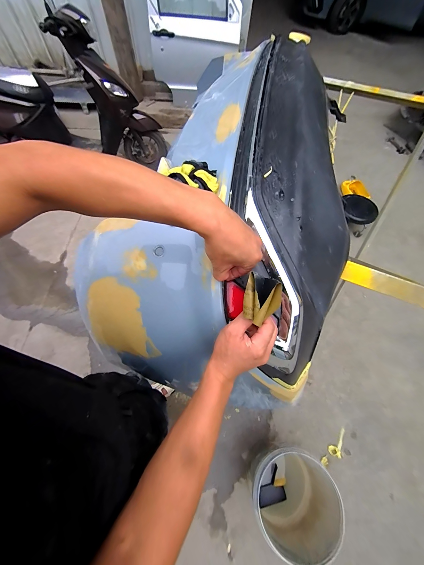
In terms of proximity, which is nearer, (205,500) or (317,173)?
(317,173)

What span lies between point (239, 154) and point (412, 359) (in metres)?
1.600

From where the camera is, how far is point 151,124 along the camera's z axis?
6.087 ft

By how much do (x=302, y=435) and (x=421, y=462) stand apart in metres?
0.566

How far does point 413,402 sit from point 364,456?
40.0 cm

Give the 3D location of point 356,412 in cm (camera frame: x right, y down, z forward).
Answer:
(76.1, 68.4, 112.7)

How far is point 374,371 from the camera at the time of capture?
51.52 inches

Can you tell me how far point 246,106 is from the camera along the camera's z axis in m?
0.493

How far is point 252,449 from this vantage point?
110.6 centimetres

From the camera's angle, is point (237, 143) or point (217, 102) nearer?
point (237, 143)

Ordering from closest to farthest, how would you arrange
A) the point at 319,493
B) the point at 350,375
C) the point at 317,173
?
the point at 317,173, the point at 319,493, the point at 350,375

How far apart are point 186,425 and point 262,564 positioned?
121.4 cm

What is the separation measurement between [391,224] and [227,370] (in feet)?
7.085

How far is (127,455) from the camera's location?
0.304 meters

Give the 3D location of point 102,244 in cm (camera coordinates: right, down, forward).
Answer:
(-21.5, -7.4, 42.1)

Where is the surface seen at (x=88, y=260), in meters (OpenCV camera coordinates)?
(-0.250, -0.044, 0.434)

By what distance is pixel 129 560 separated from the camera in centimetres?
20.7

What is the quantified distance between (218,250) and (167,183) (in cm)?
10.0

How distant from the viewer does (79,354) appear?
1333 millimetres

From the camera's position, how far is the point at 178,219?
0.256 metres

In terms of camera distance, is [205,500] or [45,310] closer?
[205,500]

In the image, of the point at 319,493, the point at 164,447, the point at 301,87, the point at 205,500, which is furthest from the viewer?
the point at 205,500

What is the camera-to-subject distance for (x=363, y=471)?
3.719 ft
